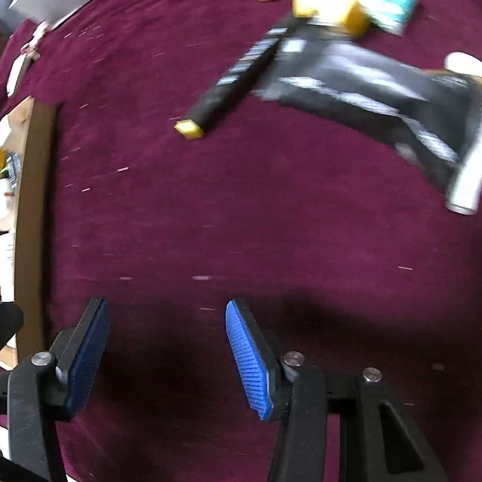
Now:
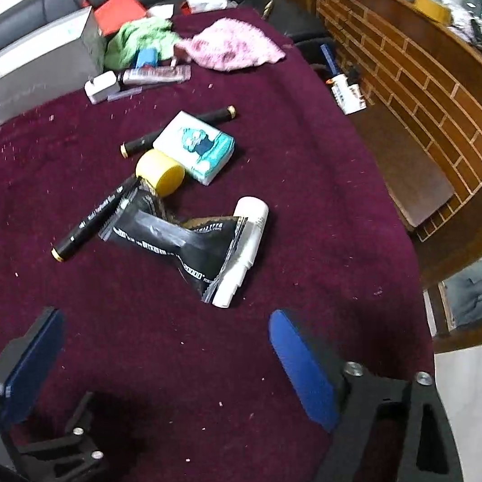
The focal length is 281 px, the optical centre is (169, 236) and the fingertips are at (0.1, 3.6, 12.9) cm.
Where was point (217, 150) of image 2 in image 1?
out of view
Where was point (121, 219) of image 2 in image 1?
[298, 63]
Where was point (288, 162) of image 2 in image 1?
[475, 26]
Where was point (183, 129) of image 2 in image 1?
out of view
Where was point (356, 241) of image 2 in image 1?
out of view
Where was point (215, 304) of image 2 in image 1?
[457, 203]
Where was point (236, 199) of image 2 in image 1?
[438, 59]
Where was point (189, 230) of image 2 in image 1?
[424, 77]
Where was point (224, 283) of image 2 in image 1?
[467, 174]
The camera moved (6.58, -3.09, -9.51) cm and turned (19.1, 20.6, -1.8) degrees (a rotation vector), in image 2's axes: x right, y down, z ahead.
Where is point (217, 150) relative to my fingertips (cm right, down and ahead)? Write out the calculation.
Match in image 1: out of view, so can't triangulate
Depth ≈ 27.2 cm
Right of the camera ≈ 4.8 cm
Down from the camera ≈ -8.7 cm
From the fingertips = (right, down, depth) - fingertips = (4.8, -8.7, 27.2) - (0.1, 3.6, 12.9) = (4.7, -12.3, 14.3) cm
Would closing now pinch that exact spot? no
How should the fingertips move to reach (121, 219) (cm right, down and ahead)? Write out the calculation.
Match in image 1: (298, 63)
Lens distortion: too large to triangulate
Depth ≈ 25.6 cm
Right of the camera = (x - centre x) · depth / focal length = (121 - 169) · 25.6 / 281 = -4.4 cm
Down from the camera = (y - centre y) · depth / focal length = (219 - 236) · 25.6 / 281 = -1.5 cm
From the fingertips = (right, down, depth) - fingertips = (-4.4, -1.5, 25.6) - (0.1, 3.6, 12.9) = (-4.5, -5.1, 12.7) cm
Would closing now pinch that exact spot? no
